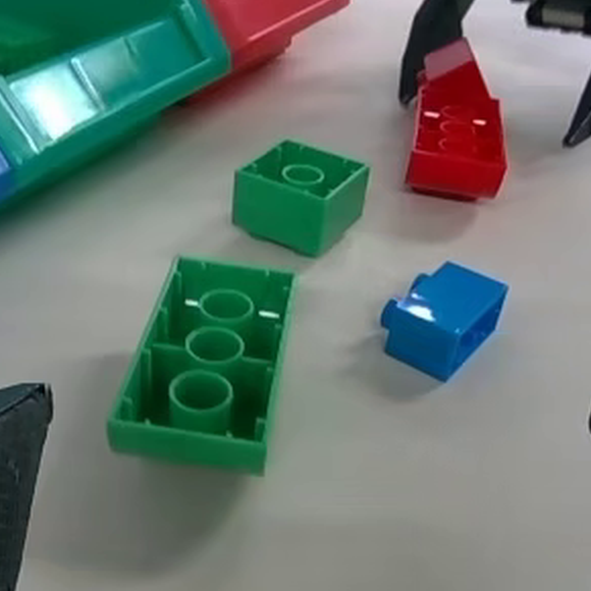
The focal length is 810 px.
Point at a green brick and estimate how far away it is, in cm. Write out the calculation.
Position in the image: (196, 402)
Opposite edges: (136, 351), (277, 374)
Size in pixels = √((277 - 136)² + (374 - 351)²) = 143 px
True size ≈ 3.0 cm
Distance = focal length × true size / size in pixels = 810 × 3.0 / 143 = 17.0 cm
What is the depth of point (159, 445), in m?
0.156
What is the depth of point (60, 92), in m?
0.237
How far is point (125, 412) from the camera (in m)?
0.160
